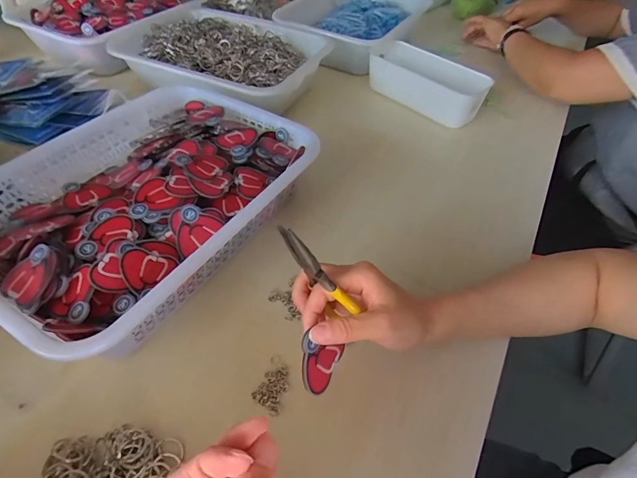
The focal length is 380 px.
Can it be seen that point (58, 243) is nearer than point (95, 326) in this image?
No

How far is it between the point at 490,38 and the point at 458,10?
0.183 m

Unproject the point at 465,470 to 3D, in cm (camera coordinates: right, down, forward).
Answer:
(12.8, 20.1, 32.6)

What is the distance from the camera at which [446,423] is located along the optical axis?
34.7cm

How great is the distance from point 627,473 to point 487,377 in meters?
0.132

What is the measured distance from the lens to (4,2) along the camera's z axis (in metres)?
1.247

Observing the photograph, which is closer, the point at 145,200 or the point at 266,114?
the point at 145,200

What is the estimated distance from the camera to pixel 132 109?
50.6 cm

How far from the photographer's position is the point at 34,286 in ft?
1.035

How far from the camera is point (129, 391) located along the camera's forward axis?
1.076ft

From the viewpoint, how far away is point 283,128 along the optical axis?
18.83 inches

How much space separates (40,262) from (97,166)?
19.9 centimetres

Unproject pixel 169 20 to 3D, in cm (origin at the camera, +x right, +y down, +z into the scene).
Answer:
(-27.5, -40.6, 69.6)

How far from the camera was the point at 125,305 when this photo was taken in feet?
1.077

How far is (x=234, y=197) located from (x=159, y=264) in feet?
0.349

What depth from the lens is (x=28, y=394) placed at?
0.326 m

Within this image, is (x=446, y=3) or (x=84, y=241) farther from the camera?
(x=446, y=3)

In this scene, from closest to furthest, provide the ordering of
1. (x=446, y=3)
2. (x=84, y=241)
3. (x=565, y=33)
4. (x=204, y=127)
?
(x=84, y=241)
(x=204, y=127)
(x=565, y=33)
(x=446, y=3)

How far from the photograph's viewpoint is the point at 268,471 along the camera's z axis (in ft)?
0.570

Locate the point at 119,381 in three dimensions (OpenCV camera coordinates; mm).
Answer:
(-176, 126, 333)

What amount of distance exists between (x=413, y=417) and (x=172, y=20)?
76.4 cm

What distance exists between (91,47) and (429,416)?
76.3 cm

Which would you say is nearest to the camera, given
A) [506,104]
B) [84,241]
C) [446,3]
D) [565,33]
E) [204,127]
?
[84,241]
